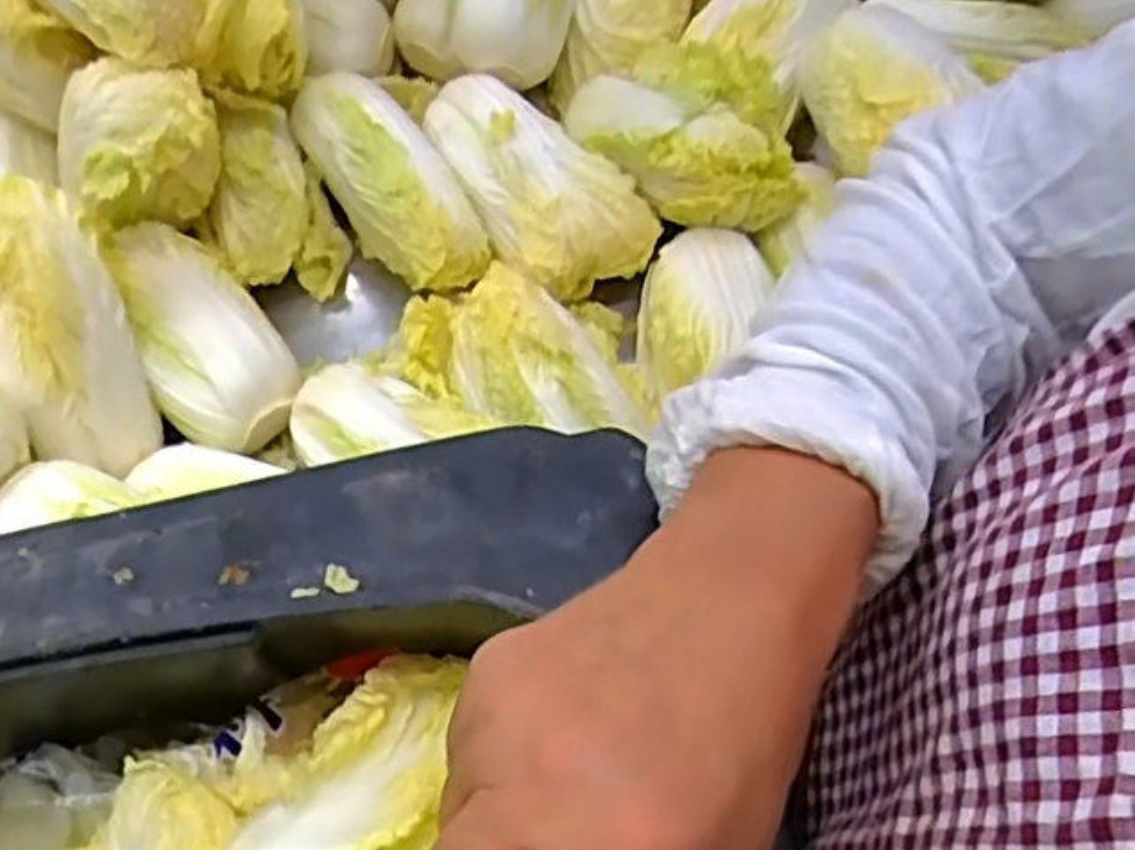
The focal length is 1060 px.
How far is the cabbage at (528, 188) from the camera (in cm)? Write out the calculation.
Opposite edges: (426, 111), (642, 270)
Real size ≈ 14.6 cm
Size in pixels = sqrt((642 - 426)^2 + (270 - 111)^2) = 268 px
Depth = focal length * real size / size in pixels = 1060 * 14.6 / 268 = 57.7 cm
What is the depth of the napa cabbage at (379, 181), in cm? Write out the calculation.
Opposite edges: (326, 73), (453, 290)
Real size ≈ 13.6 cm
Size in pixels = sqrt((453 - 326)^2 + (290 - 73)^2) = 251 px
Depth = focal length * real size / size in pixels = 1060 * 13.6 / 251 = 57.4 cm
